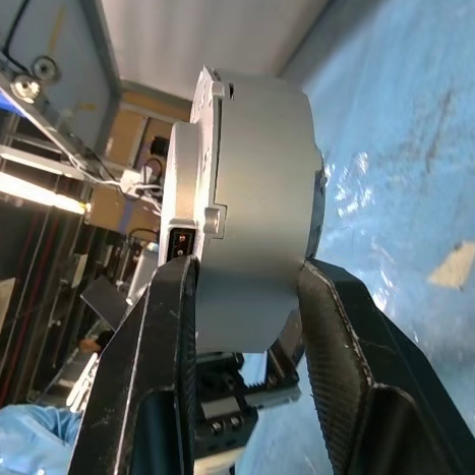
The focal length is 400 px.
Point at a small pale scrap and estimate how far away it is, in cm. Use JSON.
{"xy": [455, 266], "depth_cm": 20.3}
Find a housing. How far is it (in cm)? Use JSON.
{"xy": [251, 221], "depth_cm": 9.4}
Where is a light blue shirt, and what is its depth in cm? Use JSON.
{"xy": [30, 437], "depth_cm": 111.3}
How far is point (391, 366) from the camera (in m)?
0.064
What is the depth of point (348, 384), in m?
0.067
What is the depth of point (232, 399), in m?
0.192
